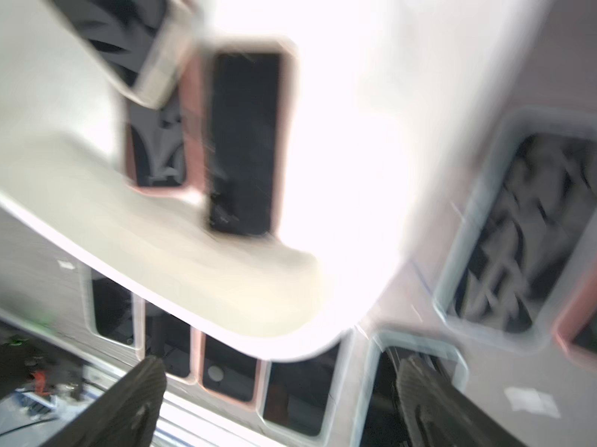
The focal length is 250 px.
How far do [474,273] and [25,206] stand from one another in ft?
1.184

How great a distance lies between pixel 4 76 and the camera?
0.689ft

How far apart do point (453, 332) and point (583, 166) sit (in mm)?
139

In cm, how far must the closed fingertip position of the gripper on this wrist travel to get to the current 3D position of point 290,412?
22.6

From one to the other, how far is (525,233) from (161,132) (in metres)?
0.297

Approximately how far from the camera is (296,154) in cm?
21.4

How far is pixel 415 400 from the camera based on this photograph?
3.39 inches

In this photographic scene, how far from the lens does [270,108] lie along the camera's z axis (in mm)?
200

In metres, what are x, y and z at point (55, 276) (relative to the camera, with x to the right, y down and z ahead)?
(-0.323, 0.066, 0.320)

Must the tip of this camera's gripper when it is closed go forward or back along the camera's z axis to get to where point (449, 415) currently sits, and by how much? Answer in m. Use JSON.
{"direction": "back", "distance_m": 0.026}

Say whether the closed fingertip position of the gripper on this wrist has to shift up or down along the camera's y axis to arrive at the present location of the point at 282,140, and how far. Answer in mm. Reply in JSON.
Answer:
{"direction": "up", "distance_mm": 116}

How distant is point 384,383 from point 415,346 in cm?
4.8

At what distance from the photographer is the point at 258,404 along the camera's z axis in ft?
0.923

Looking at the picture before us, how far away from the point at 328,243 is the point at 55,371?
429 mm

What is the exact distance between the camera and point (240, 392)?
283 mm

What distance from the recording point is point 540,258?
0.604 feet

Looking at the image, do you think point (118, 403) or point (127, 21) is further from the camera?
point (127, 21)

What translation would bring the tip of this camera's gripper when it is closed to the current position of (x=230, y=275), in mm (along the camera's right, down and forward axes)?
(-59, -7, 130)

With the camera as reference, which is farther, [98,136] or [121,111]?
[98,136]

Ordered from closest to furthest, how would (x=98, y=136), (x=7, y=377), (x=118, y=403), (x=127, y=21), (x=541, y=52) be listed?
(x=118, y=403) → (x=541, y=52) → (x=127, y=21) → (x=98, y=136) → (x=7, y=377)

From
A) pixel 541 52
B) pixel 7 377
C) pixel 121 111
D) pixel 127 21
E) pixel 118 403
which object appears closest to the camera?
pixel 118 403

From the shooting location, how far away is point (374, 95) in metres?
0.189

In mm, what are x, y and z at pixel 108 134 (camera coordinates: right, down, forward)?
(-202, -88, 259)

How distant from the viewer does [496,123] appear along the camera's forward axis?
176 mm

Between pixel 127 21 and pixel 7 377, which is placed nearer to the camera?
pixel 127 21

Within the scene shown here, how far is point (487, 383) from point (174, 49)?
36.2 centimetres

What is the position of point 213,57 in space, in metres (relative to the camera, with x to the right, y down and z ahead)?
(-0.069, -0.125, 0.200)
